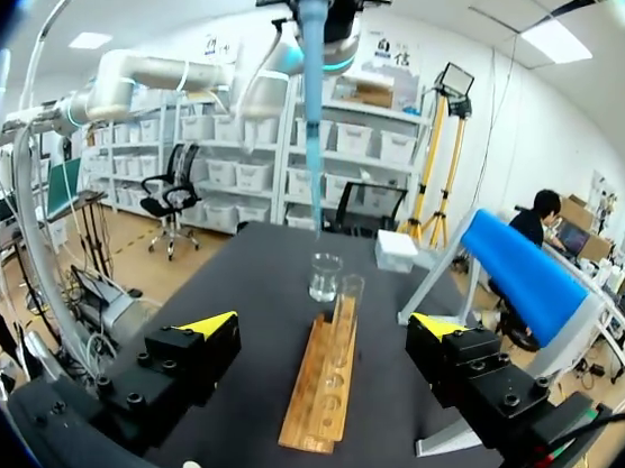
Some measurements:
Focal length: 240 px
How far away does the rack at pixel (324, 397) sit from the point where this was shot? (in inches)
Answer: About 8.3 in
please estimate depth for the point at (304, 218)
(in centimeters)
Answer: About 212.6 cm
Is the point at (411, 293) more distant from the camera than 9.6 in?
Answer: Yes
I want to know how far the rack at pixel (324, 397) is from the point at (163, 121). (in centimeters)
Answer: About 267.9 cm
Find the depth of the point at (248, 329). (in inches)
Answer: About 15.5 in
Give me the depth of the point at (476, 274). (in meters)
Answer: About 0.375 m
